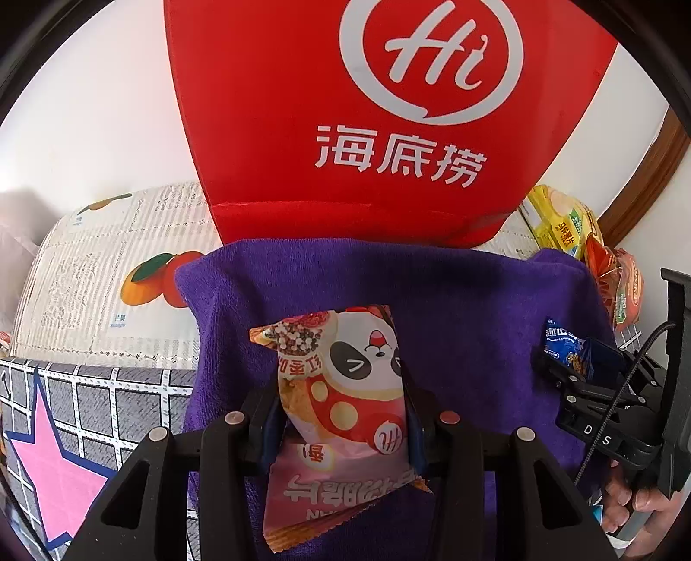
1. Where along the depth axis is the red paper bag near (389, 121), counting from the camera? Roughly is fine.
roughly 10 cm
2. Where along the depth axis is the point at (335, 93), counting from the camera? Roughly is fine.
roughly 9 cm
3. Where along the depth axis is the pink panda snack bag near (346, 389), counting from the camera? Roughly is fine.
roughly 8 cm
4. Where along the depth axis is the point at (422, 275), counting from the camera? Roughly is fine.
roughly 17 cm
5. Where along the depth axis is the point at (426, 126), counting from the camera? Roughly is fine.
roughly 10 cm
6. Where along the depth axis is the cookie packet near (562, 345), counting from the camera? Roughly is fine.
roughly 16 cm
